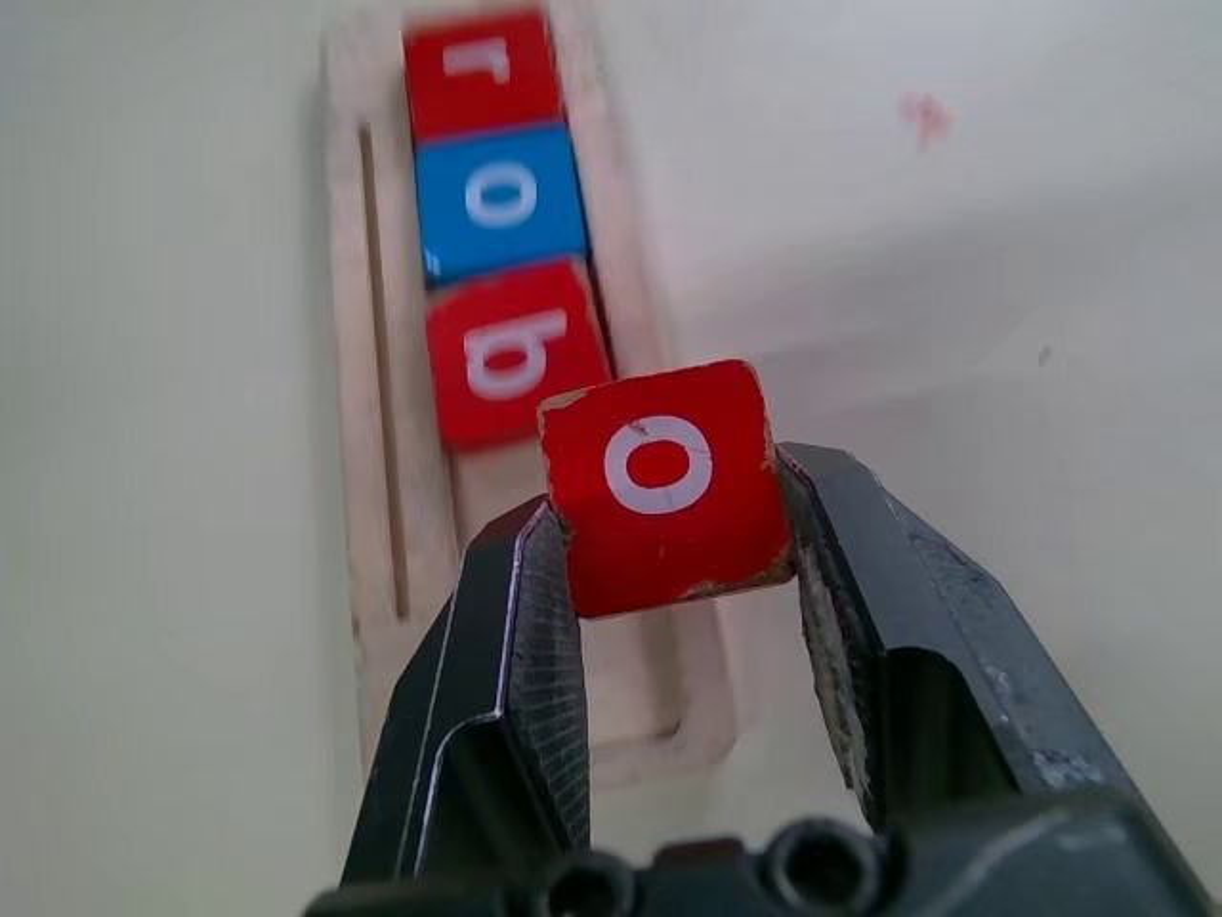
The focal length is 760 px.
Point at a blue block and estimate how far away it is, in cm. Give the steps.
Pixel: (499, 195)
Opposite edges: (420, 215), (579, 193)
Apparent size = √((579 − 420)² + (215 − 193)²) = 161 px
True size ≈ 2.9 cm
Depth = focal length × true size ÷ apparent size = 760 × 2.9 ÷ 161 = 13.7 cm
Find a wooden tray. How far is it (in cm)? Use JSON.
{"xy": [417, 497], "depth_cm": 12.3}
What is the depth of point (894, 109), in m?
0.156
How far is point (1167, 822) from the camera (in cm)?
11.3
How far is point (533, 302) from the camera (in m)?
0.130
